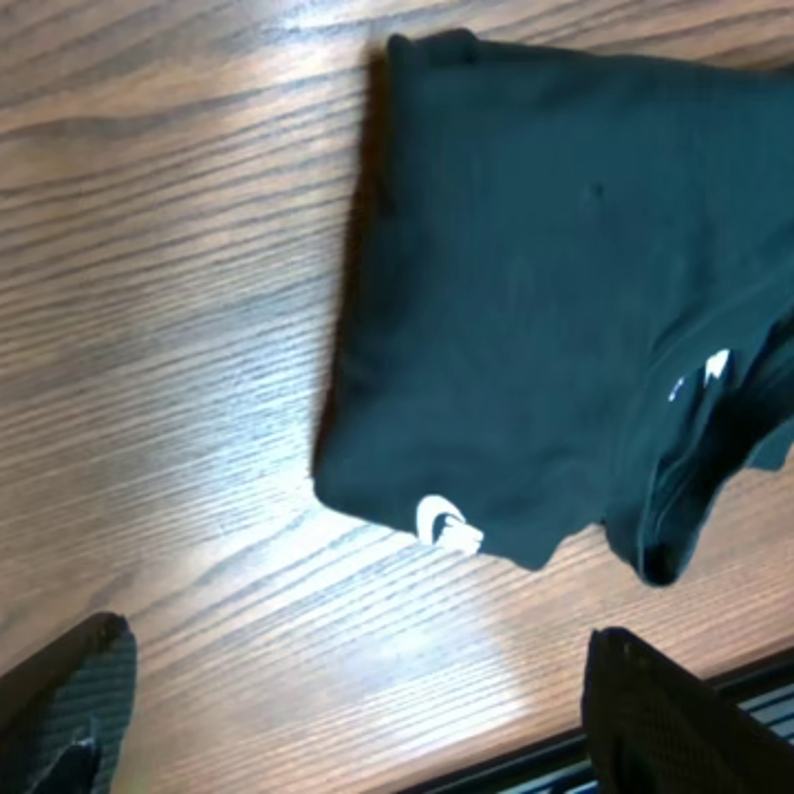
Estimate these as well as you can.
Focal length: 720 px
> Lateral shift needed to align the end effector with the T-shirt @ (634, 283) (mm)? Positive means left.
-91
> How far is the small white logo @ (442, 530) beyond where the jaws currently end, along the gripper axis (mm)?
156
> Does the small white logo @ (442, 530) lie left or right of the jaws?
right
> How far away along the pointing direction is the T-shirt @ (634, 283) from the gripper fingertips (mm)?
162
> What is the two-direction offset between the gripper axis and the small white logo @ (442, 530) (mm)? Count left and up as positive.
(-30, -96)
